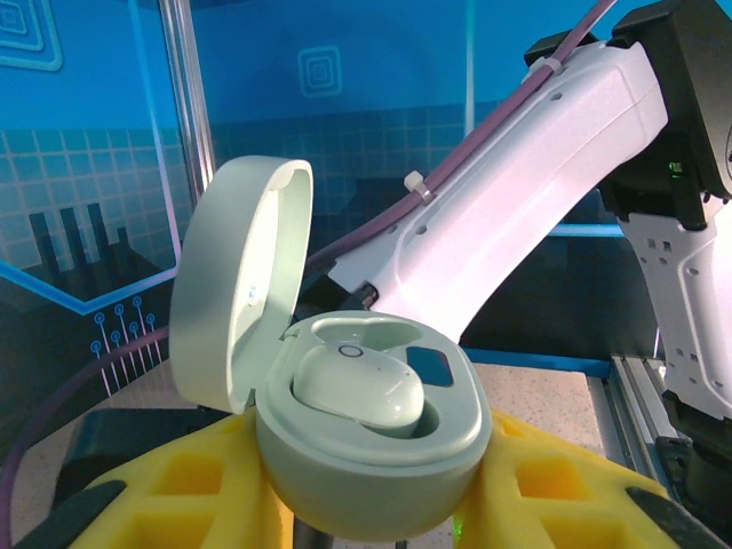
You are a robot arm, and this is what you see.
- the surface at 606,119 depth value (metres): 0.214
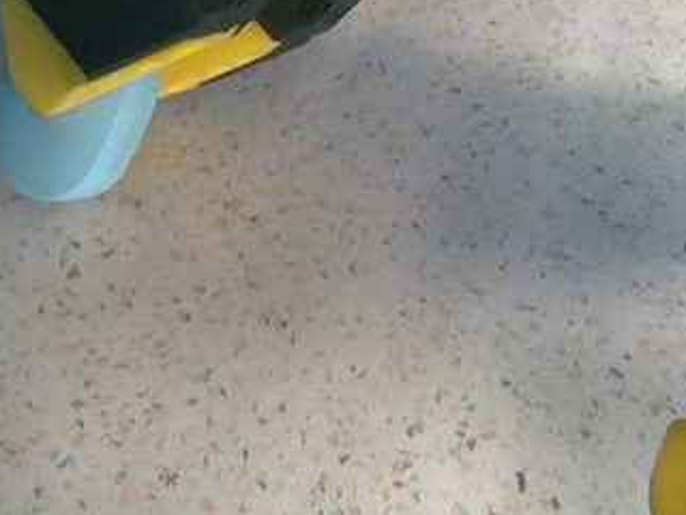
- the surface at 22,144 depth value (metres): 0.228
